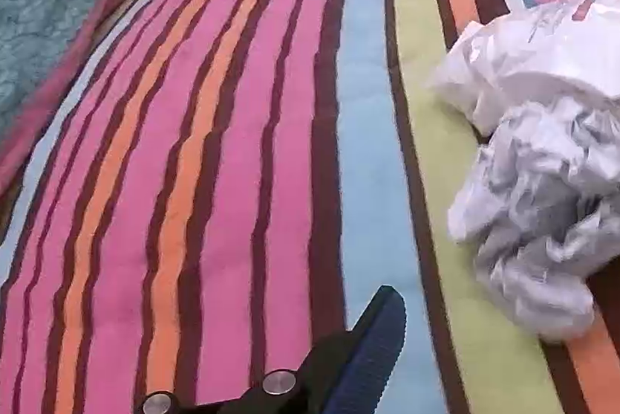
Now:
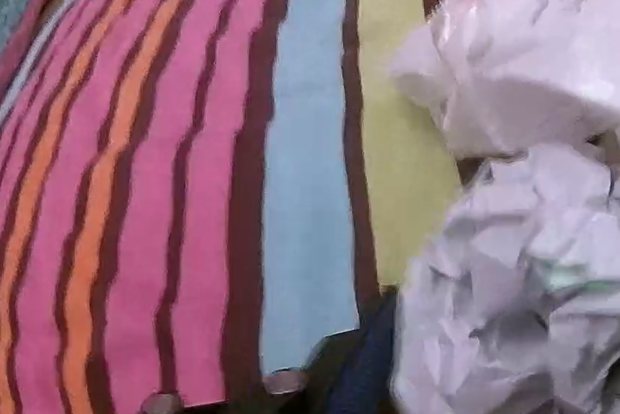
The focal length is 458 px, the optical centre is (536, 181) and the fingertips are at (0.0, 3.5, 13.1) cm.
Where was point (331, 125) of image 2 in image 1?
[385, 115]
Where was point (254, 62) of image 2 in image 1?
[318, 76]
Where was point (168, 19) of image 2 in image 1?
[235, 44]
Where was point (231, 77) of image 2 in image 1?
[300, 86]
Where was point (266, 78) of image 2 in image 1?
[330, 87]
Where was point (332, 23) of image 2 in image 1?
[377, 50]
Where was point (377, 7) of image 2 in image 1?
[411, 40]
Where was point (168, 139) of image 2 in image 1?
[252, 125]
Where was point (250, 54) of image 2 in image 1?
[314, 71]
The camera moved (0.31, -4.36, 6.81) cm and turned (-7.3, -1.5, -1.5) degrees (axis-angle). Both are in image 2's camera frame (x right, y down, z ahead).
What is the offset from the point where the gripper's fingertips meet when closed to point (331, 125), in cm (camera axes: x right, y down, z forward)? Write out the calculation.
Match in image 1: (385, 115)
Lens distortion: large, but it has little effect on this depth
Corrected for the turn = (385, 115) rotated by (7.3, 1.5, 1.5) degrees = (397, 51)
Shift in y = 51 - 125 = -74 px
Pixels from centre = 51 - 181 = -130 px
Depth = (focal length * move down - pixels from centre * move ahead) / shift = (458 * (-4.36) - (-130) * 6.81) / (-74) = (-1996.88 - (-885.3)) / (-74) = -1111.58 / (-74) = 15.0 cm
Right of the camera: about -7.3 cm
Down from the camera: about -2.0 cm
Offset = (right, down, depth) - fingertips = (-7.3, -2.0, 15.0) - (0.0, 3.5, 13.1) = (-7.3, -5.5, 1.9) cm
Between the fingers? no
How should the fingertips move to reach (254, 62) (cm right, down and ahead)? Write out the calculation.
Match in image 1: (318, 76)
Lens distortion: too large to triangulate
Depth by eye: about 16.5 cm
Right of the camera: about -12.2 cm
Down from the camera: about -5.1 cm
Offset = (right, down, depth) - fingertips = (-12.2, -5.1, 16.5) - (0.0, 3.5, 13.1) = (-12.2, -8.6, 3.4) cm
Between the fingers? no
